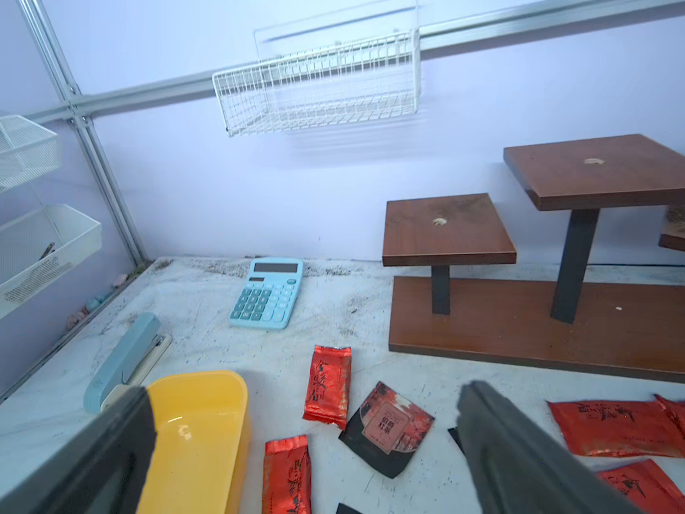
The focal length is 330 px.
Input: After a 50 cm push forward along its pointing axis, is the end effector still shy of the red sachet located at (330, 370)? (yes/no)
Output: no
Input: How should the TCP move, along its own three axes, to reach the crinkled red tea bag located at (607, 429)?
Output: right by 31.7 cm, down by 25.5 cm and forward by 15.4 cm
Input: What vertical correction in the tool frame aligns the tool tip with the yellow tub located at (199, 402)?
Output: down by 34.2 cm
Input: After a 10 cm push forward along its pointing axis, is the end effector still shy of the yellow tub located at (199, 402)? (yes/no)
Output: yes
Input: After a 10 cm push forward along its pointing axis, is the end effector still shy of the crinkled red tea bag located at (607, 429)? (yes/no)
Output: yes
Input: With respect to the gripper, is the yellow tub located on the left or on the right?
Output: left
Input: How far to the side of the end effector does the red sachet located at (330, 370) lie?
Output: right by 3.4 cm
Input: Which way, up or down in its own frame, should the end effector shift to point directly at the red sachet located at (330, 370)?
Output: down
